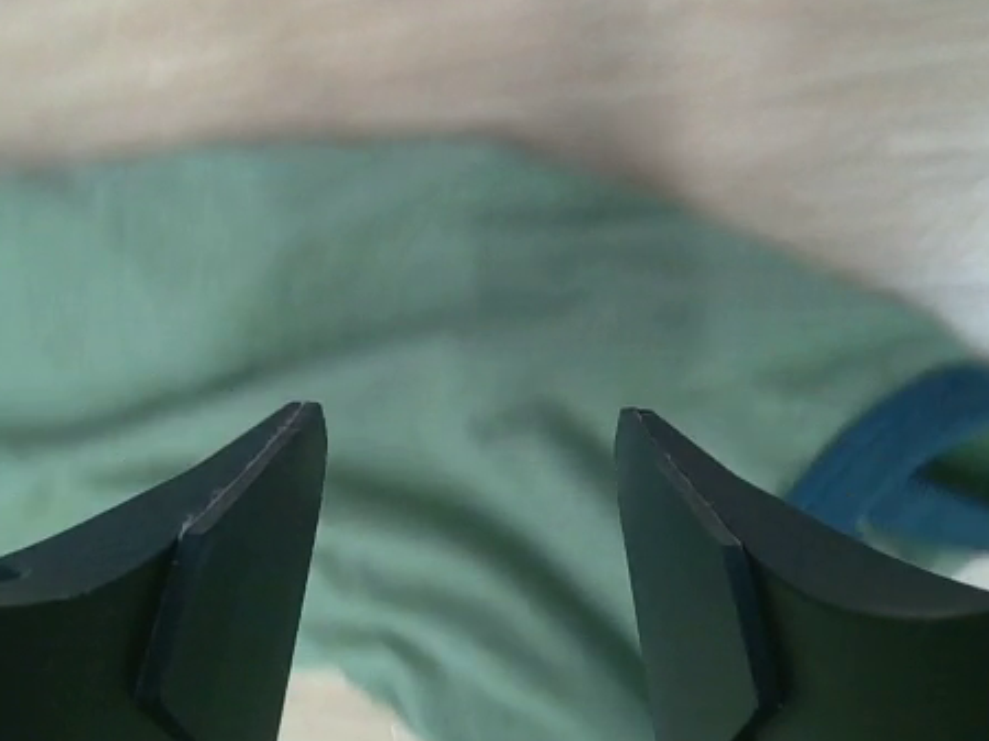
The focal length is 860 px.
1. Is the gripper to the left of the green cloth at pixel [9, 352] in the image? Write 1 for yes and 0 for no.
0
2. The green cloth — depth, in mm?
313
